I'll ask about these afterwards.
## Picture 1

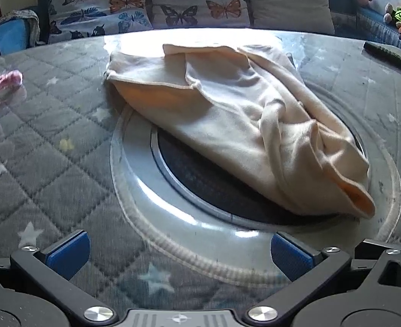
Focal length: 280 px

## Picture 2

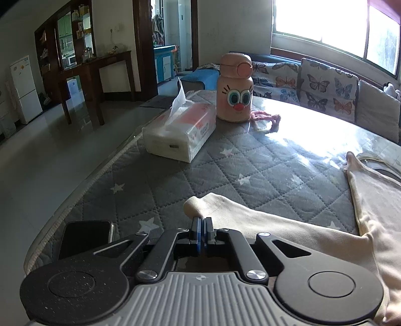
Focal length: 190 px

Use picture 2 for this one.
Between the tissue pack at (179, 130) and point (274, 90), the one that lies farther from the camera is point (274, 90).
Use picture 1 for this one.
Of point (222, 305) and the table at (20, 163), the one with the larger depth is the table at (20, 163).
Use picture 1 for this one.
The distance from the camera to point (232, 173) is 244 millimeters.
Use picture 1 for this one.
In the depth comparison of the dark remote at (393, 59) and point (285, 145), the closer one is point (285, 145).
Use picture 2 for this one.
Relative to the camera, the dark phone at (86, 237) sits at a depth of 184 millimeters.
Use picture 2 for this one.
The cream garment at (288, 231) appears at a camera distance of 175 millimeters.
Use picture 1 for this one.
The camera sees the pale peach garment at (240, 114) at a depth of 282 millimeters.
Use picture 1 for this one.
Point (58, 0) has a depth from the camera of 1360 millimeters.
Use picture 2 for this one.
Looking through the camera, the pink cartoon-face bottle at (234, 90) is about 349 millimeters away.
